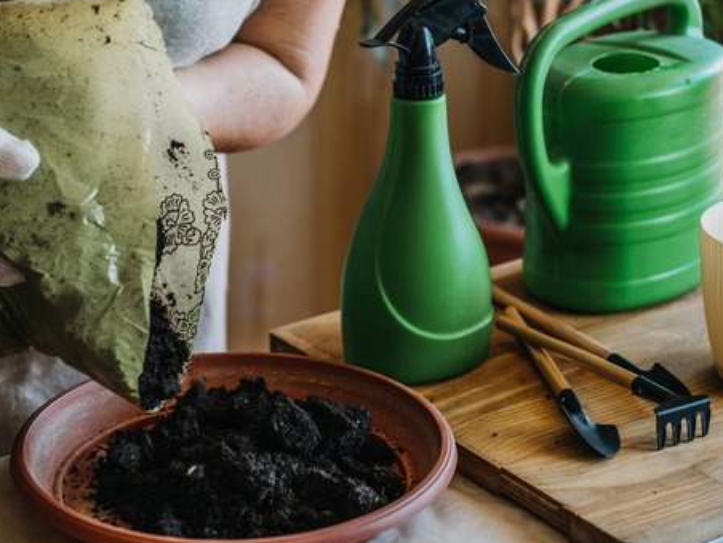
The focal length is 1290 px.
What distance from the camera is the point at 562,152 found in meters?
1.27

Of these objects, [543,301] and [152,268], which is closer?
[152,268]

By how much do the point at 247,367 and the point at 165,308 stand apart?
0.76 feet

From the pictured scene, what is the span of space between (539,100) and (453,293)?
21cm

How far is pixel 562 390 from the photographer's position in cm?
112

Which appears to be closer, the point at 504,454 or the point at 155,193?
the point at 155,193

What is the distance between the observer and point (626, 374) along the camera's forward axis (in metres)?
1.13

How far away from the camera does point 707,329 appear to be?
1187mm

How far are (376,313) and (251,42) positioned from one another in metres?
0.44

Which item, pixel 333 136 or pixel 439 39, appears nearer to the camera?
pixel 439 39

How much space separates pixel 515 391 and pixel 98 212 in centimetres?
46

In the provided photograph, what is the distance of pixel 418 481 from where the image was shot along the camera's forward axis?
3.25 ft

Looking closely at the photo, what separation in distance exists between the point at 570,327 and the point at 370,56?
165 centimetres

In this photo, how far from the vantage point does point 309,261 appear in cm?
295

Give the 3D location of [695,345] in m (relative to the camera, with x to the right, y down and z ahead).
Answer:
(0.32, 0.07, 1.25)

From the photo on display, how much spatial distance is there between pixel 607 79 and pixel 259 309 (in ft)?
5.78

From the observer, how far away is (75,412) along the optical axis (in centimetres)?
106

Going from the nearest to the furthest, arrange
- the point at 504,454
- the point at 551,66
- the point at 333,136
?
the point at 504,454 < the point at 551,66 < the point at 333,136

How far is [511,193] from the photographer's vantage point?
2686mm

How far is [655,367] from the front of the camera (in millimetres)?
1154

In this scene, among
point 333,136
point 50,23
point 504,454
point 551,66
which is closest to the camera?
point 50,23

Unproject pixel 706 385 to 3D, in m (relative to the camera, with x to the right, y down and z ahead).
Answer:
(0.31, 0.10, 1.18)

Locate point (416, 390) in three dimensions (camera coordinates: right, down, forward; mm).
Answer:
(49, 106, 1162)
